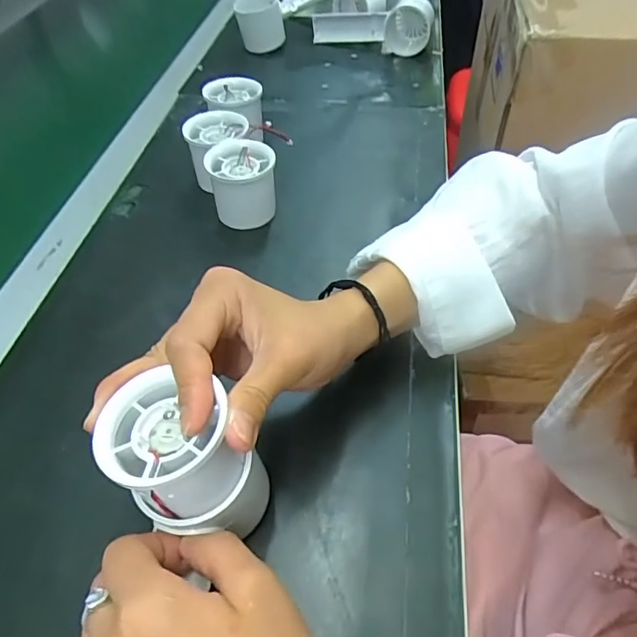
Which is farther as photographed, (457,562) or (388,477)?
(388,477)

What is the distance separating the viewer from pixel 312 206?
473mm

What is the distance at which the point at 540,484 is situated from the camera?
44.3 centimetres

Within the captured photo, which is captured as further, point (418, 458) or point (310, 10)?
point (310, 10)

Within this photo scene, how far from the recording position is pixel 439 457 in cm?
30.0

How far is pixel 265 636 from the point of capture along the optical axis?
180 millimetres

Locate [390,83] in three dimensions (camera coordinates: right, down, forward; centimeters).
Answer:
(8.8, -29.0, 64.2)

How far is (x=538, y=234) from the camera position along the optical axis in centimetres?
33.0

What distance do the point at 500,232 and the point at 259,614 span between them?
25.5 centimetres

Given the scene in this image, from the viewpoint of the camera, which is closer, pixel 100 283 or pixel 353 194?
pixel 100 283

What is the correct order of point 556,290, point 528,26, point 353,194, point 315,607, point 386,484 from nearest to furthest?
point 315,607, point 386,484, point 556,290, point 528,26, point 353,194

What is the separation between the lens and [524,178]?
1.143ft

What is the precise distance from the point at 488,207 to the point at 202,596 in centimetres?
27.9

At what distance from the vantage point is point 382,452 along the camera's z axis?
30.2 cm

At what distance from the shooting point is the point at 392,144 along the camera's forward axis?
0.55 metres

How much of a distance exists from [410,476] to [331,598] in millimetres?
77

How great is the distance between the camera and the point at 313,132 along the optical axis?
0.58 meters

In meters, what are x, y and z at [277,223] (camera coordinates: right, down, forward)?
(-0.036, -0.082, 0.452)

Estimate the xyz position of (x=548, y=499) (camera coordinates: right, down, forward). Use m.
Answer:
(0.177, 0.139, 0.401)

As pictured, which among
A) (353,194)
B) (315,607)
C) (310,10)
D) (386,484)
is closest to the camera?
(315,607)

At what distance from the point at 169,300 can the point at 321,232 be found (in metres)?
0.14

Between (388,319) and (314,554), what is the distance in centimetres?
13.1

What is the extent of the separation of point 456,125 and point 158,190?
0.92 m
